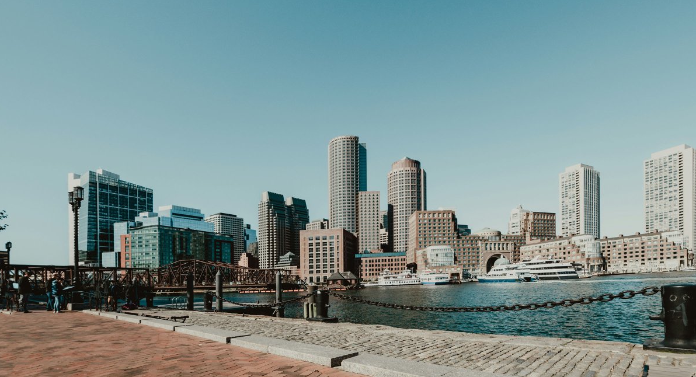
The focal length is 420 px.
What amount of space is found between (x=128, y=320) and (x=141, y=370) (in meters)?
10.3

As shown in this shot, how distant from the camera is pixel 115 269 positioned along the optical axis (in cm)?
4570

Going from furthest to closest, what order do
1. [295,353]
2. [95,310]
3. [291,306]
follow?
[291,306] → [95,310] → [295,353]

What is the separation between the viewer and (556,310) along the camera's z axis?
4874 cm

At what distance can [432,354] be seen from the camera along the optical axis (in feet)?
28.1

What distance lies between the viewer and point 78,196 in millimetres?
27133

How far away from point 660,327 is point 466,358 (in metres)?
33.6

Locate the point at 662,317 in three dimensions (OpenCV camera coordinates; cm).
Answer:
(603, 247, 798)

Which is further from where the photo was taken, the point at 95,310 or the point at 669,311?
the point at 95,310

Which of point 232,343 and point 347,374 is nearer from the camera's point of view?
point 347,374

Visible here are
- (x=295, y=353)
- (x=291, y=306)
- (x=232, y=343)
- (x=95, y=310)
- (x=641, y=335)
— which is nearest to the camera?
(x=295, y=353)

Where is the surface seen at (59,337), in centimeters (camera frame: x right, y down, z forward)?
(-813, 421, 1171)

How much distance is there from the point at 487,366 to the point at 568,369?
1.31 metres

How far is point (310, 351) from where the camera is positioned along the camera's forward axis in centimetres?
807

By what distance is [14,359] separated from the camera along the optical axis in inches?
339

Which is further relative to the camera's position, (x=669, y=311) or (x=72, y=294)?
(x=72, y=294)

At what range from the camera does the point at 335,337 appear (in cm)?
1112

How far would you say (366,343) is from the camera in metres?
10.0

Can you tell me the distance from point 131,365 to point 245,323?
8048 mm

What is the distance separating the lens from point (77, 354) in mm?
9059

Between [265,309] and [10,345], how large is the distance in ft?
95.4

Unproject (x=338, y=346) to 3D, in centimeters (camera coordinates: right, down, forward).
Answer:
(-21, 364, 955)

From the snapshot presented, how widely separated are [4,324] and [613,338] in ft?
110
